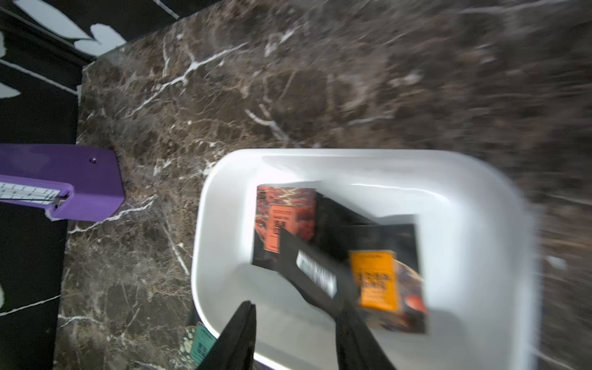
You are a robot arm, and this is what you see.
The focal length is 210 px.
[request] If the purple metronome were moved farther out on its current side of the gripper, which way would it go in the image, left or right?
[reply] left
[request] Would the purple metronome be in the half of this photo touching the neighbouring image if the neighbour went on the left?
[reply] yes
